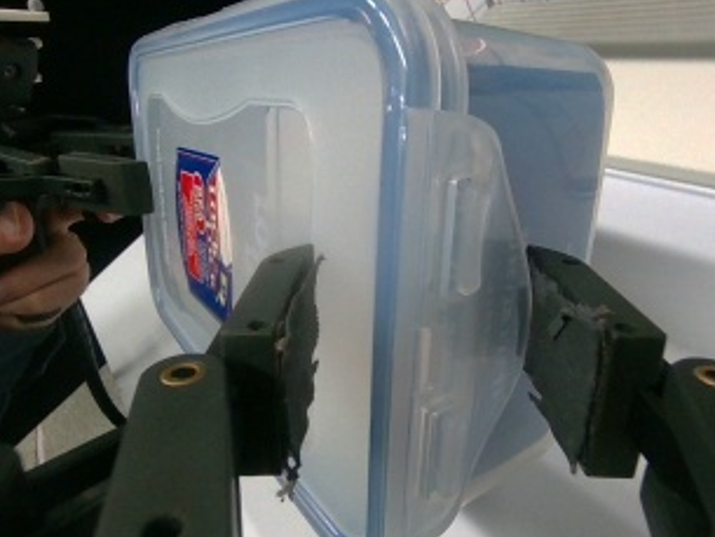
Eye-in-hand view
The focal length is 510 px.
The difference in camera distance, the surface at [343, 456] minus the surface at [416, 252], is twenty millimetres.
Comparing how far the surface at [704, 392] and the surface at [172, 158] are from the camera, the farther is the surface at [172, 158].
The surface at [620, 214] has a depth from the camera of two hundred fifty-five millimetres.
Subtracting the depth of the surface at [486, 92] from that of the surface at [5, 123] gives one hundred sixty-one millimetres.
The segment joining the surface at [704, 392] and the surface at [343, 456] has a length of sixty-four millimetres.
